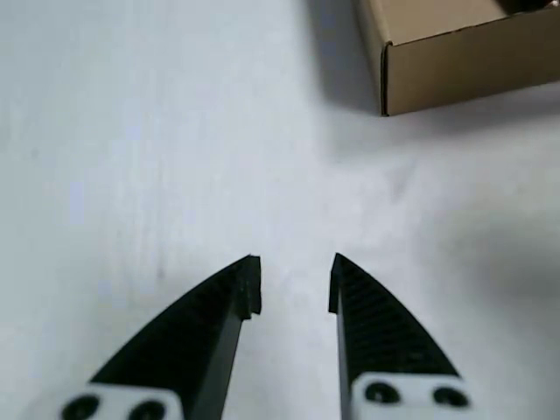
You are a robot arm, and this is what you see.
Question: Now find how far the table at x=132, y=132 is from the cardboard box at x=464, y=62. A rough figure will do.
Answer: Approximately 0.19 m

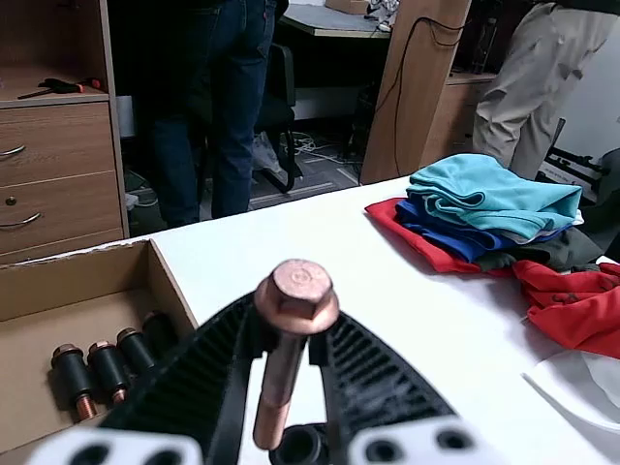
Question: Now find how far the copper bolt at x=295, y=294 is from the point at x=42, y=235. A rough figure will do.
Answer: Approximately 1.24 m

